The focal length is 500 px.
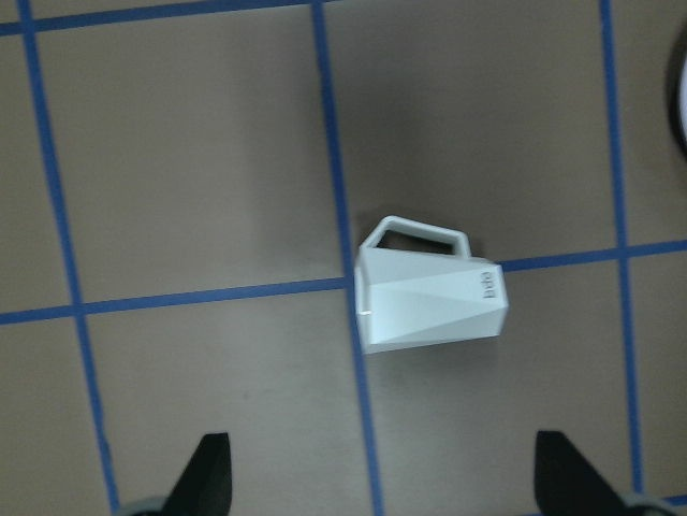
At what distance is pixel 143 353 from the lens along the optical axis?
436mm

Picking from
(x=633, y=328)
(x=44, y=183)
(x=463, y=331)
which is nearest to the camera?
(x=463, y=331)

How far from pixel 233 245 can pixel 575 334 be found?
314mm

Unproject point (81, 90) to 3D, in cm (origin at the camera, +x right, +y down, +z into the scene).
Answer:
(-22.2, -13.8, 41.2)

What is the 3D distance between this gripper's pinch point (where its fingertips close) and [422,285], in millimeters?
212

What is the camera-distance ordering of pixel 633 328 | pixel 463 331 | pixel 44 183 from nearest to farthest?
pixel 463 331 → pixel 44 183 → pixel 633 328

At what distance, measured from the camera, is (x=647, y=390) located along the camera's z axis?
17.83 inches

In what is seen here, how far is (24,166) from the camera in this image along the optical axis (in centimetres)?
41.7

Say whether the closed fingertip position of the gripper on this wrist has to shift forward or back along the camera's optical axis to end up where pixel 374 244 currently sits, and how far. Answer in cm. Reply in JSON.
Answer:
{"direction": "forward", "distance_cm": 25.7}

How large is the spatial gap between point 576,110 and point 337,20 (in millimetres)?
216

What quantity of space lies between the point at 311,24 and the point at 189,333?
283mm

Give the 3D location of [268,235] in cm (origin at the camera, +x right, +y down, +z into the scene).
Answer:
(-6.8, -1.8, 42.8)

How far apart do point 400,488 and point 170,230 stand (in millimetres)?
311

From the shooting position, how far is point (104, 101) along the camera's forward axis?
1.357ft

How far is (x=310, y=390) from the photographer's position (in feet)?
1.457

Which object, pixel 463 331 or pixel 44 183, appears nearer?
pixel 463 331

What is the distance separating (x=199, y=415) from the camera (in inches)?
17.47

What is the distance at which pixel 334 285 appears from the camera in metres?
0.434

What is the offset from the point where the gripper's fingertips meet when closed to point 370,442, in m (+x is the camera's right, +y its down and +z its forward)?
(0.009, 0.109, 0.290)

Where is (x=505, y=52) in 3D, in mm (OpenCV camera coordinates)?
(132, -172, 418)

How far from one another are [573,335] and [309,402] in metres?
0.244

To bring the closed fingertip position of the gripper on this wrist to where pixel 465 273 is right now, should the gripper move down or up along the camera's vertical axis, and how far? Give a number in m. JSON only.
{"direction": "up", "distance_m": 0.046}

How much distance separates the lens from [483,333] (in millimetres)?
385

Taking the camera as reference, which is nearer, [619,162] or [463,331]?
[463,331]

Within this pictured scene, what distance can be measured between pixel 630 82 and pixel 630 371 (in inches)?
10.04

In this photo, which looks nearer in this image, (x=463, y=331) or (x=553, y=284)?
(x=463, y=331)

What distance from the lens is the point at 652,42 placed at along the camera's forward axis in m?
0.419
